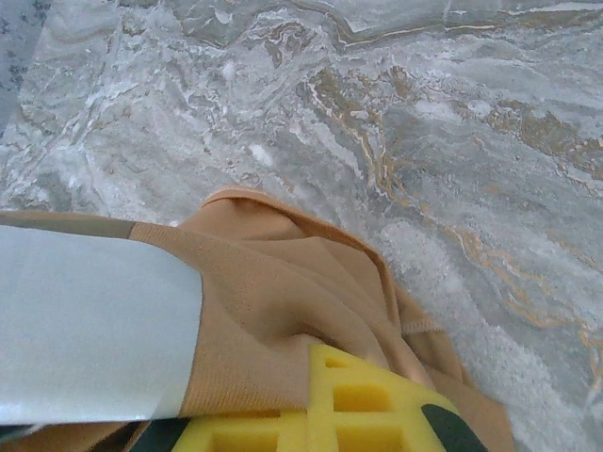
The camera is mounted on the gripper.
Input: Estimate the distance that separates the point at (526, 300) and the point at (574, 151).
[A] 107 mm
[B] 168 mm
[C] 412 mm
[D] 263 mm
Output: [A] 107 mm
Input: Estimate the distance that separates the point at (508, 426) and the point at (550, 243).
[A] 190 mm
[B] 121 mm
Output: [B] 121 mm
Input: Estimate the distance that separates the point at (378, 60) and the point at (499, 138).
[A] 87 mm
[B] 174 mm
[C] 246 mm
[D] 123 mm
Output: [D] 123 mm
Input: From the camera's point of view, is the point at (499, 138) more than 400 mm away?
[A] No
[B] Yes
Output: [A] No
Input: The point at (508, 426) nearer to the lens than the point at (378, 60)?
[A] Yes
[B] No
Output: [A] Yes
